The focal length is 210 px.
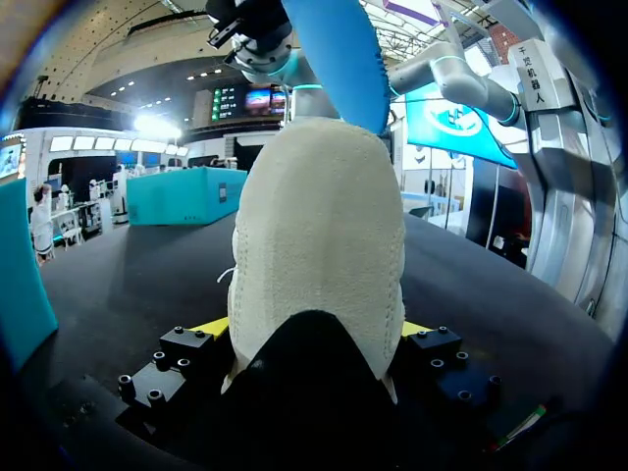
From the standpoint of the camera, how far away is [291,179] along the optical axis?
0.069m

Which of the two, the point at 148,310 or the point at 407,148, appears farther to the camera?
the point at 407,148

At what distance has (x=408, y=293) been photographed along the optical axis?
7.71 inches

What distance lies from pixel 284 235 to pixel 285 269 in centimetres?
1.1

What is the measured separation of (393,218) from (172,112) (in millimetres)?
6896

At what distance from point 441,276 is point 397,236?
219 mm

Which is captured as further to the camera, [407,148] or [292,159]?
[407,148]

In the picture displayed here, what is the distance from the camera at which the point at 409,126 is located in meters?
1.190

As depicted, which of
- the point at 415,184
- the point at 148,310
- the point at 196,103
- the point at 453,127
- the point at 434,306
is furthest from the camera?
the point at 196,103

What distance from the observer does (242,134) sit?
5.085 meters

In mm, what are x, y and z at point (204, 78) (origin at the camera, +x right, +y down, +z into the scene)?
(-3002, -4541, 3864)

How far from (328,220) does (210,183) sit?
1.566 feet

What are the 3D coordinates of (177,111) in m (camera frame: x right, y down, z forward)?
(-3.928, -3.761, 4.208)

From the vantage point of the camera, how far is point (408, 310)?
167 mm

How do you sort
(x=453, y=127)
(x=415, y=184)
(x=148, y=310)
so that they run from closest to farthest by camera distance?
(x=148, y=310) < (x=453, y=127) < (x=415, y=184)

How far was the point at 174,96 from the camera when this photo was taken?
3.909 metres

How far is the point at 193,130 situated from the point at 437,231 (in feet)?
21.424

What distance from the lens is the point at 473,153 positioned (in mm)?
1083

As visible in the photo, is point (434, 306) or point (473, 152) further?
point (473, 152)

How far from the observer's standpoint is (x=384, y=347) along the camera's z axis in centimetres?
6.8

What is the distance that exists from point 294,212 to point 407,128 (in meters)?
1.535

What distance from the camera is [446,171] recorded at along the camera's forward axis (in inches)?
115.58

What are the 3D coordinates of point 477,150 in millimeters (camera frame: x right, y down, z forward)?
(1224, -666, 1063)
